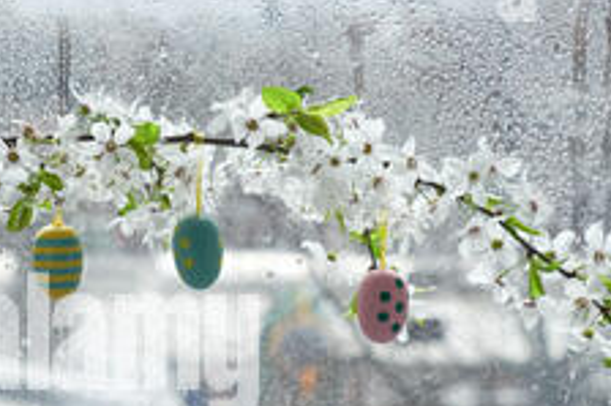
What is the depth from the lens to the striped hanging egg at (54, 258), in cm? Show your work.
Opposite edges: (58, 215), (58, 300)
Actual span parallel to the image plane ≈ 5.3 cm
Span in pixels = 300 - 215 = 85 px
Focal length ≈ 1540 px
Distance = focal length · actual span / span in pixels = 1540 · 5.3 / 85 = 96.0 cm
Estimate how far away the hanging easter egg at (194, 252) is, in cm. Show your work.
Opposite edges: (197, 213), (197, 290)
Actual span parallel to the image plane ≈ 4.7 cm
Span in pixels = 290 - 213 = 77 px
Distance = focal length · actual span / span in pixels = 1540 · 4.7 / 77 = 94.0 cm
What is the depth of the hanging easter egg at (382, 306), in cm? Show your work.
Opposite edges: (382, 268), (382, 344)
Actual span parallel to the image plane ≈ 4.7 cm
Span in pixels = 344 - 268 = 76 px
Distance = focal length · actual span / span in pixels = 1540 · 4.7 / 76 = 95.2 cm
